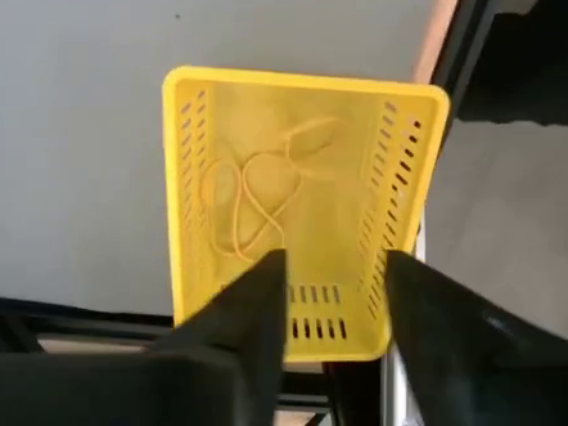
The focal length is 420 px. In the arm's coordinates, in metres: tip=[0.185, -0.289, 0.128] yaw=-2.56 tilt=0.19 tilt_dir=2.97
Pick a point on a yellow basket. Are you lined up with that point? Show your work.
Yellow basket: at (301, 207)
Spot straight below the gripper: (284, 125)
Gap right in the image ≈ 0.009 m
Gap up in the image ≈ -0.050 m
Image right, in the arm's axes = (cos(yaw), sin(yaw)) = (cos(-2.56), sin(-2.56)) = (-0.836, -0.549)
Image up, in the arm's axes = (-sin(yaw), cos(yaw)) = (0.549, -0.836)
Move = gap right * image right + gap up * image up = 0.009 * (-0.836, -0.549) + (-0.050) * (0.549, -0.836) = (-0.035, 0.037) m
New position = tip + move = (0.185, -0.289) + (-0.035, 0.037) = (0.150, -0.252) m
Length of the move = sqrt((-0.035)^2 + 0.037^2) = 0.051 m
Lined up (within 0.02 m)? 0.051 >= 0.02, so no
